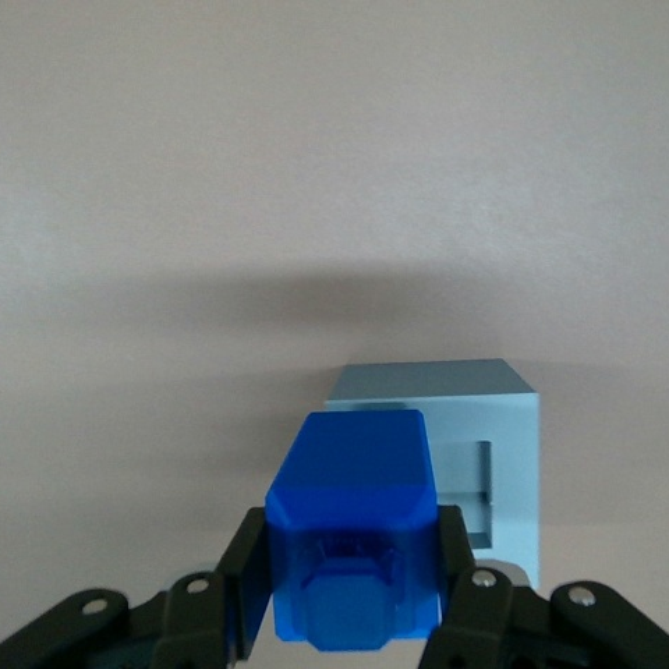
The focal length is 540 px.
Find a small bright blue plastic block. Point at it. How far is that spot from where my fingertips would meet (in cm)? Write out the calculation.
Where the fingertips would meet: pixel (358, 520), depth ≈ 15.5 cm
Small bright blue plastic block: pixel (350, 501), depth ≈ 14.0 cm
Ahead = object depth − fingertip depth = 14.0 − 15.5 = -1.5 cm
Right of the fingertips ≈ -0.1 cm
Down from the fingertips ≈ -1.0 cm
Straight-line distance = √(ahead² + right² + down²) = √((-1.5)² + (-0.1)² + (-1.0)²) = 1.8 cm
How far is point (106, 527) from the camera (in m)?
0.322
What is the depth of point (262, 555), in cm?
13.7
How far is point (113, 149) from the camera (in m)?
0.294
